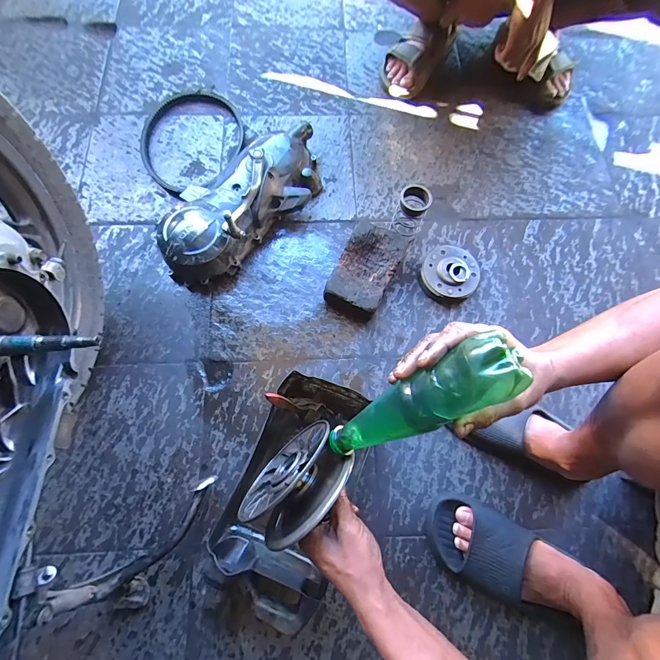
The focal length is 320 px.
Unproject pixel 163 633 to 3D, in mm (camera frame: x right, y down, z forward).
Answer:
(-249, 453, 482)

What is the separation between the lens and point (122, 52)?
79.6 cm

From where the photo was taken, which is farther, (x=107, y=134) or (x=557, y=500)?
(x=107, y=134)

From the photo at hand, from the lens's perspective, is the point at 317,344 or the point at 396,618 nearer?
the point at 396,618

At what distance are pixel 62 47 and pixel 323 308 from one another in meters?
0.940

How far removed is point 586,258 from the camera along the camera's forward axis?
2.228 feet

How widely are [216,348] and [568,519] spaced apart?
67.6 centimetres

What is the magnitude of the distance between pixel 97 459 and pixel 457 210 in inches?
33.05

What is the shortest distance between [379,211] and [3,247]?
60.2 centimetres

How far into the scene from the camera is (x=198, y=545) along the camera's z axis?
0.516 meters

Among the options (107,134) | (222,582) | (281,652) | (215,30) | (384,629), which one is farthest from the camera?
(215,30)

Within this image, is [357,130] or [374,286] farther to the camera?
[357,130]

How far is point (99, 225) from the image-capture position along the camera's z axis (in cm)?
66.7

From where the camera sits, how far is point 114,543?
511mm

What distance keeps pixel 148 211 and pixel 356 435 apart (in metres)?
0.643

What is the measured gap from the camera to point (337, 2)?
85.4 centimetres

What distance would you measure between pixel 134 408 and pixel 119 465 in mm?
93

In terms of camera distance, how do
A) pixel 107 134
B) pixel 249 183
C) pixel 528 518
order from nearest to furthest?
pixel 528 518, pixel 249 183, pixel 107 134

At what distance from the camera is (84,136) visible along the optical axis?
0.728 metres

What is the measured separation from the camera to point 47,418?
35.6 cm

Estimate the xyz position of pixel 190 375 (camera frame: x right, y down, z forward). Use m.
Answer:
(-0.254, 0.083, 0.590)

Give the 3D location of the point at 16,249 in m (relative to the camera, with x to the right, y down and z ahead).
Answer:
(-0.342, -0.087, 0.351)

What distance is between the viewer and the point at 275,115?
2.504ft
